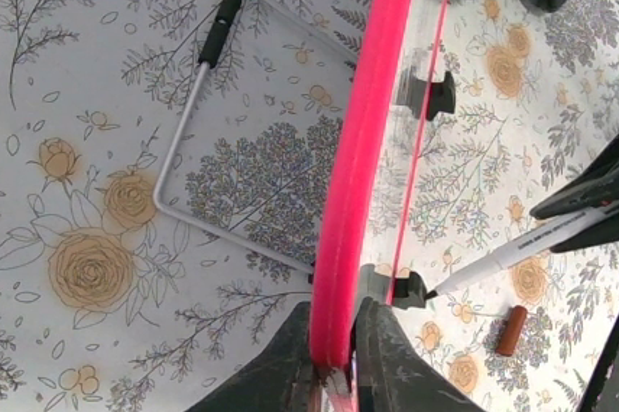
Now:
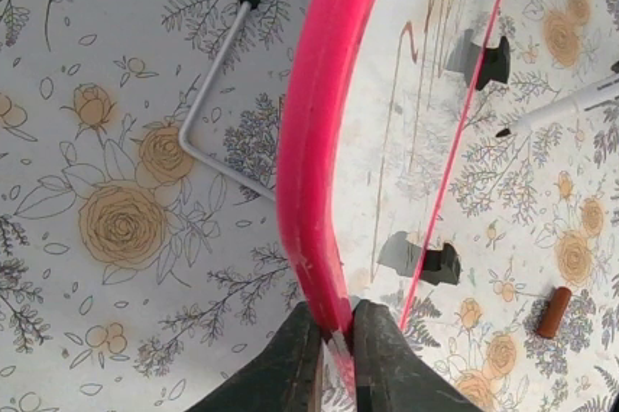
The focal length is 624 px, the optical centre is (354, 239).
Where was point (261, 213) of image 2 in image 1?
[224, 252]
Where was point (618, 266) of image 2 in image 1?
[571, 283]
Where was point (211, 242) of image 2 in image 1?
[178, 282]
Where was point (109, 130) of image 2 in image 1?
[74, 181]
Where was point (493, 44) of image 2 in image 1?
[438, 78]
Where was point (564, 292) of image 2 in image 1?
[521, 311]
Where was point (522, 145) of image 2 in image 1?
[472, 173]
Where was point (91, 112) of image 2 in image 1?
[57, 164]
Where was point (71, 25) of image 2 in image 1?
[35, 84]
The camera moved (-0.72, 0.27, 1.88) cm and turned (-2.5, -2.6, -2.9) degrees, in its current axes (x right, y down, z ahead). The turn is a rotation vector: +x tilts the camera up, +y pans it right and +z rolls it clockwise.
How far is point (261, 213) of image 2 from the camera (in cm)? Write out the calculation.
Same point in image 1: (224, 252)
Lens distortion: small
Without the rotation = (224, 252) rotated by (2.5, 2.6, 2.9) degrees = (253, 219)
Parallax in x = 253 - 261 = -8 px, too small to triangulate
Depth by eye ≈ 32.4 cm
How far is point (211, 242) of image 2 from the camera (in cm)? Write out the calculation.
Same point in image 1: (178, 282)
Lens distortion: small
Without the rotation = (178, 282) rotated by (2.5, 2.6, 2.9) degrees = (207, 246)
Parallax in x = 207 - 211 = -4 px, too small to triangulate
Depth by eye ≈ 30.7 cm
